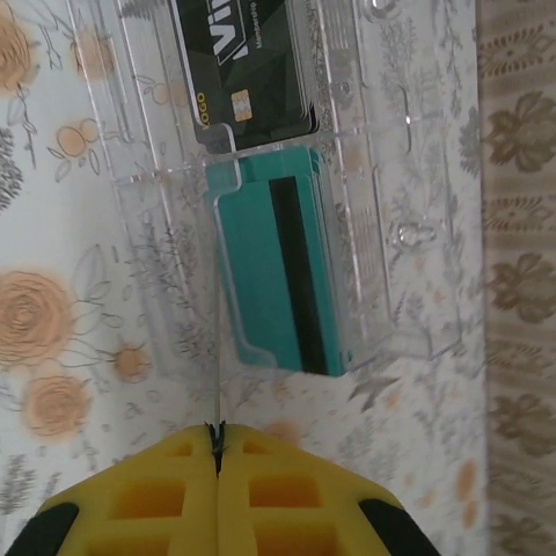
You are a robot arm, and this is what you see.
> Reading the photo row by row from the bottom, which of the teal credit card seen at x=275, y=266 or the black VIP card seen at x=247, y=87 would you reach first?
The teal credit card.
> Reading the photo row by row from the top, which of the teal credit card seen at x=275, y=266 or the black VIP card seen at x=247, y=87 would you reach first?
The black VIP card.
